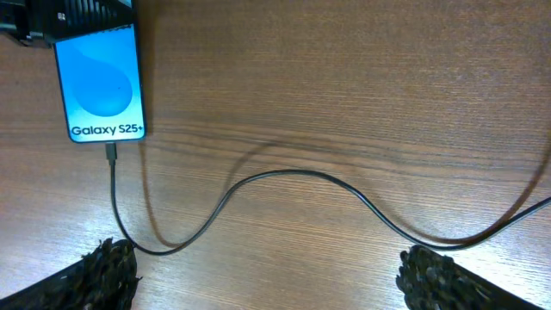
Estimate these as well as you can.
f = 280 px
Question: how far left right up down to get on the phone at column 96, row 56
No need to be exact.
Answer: left: 0.19 meters / up: 0.04 meters

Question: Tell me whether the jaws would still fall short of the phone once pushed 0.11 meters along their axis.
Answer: yes

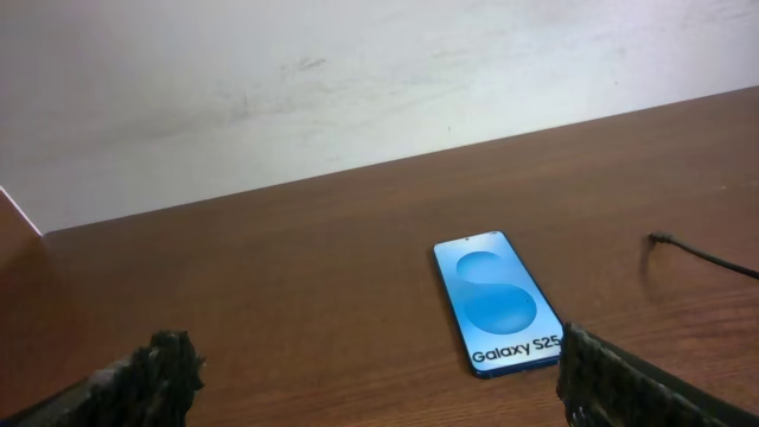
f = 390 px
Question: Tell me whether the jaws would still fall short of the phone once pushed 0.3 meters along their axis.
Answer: no

